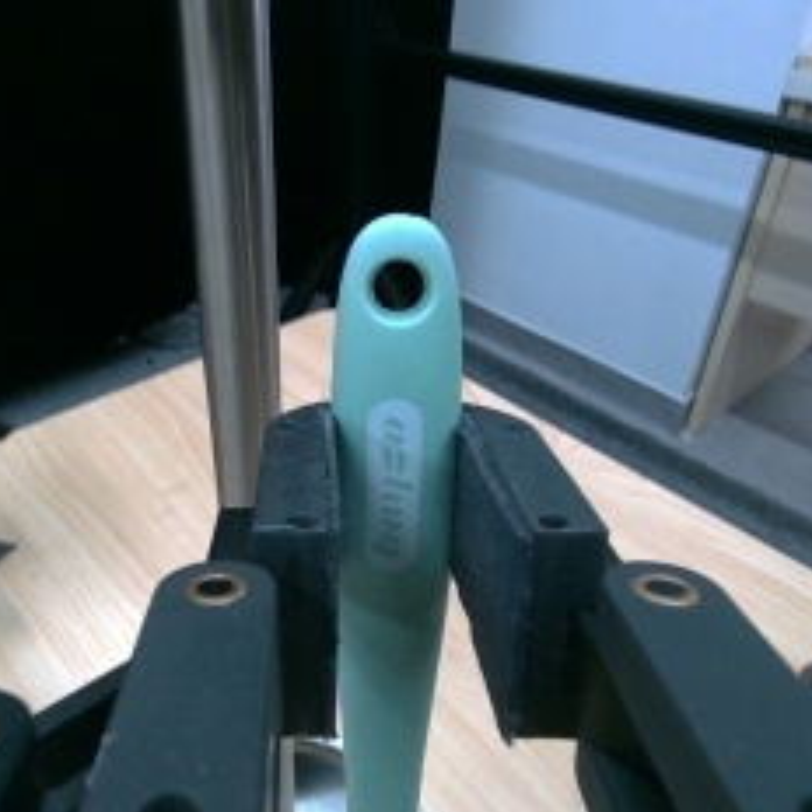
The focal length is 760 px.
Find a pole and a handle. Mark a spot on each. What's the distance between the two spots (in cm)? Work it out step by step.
Pole: pixel (225, 246), depth ≈ 16.2 cm
Handle: pixel (393, 435), depth ≈ 9.9 cm
Gap in the image plane ≈ 4.9 cm
Depth gap = 16.2 - 9.9 = 6.3 cm
Total distance = √(gap in the image plane² + depth gap²) = √(4.9² + 6.3²) = 8.0 cm
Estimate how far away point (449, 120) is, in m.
1.775
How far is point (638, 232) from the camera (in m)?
1.527
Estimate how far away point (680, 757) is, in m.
0.054
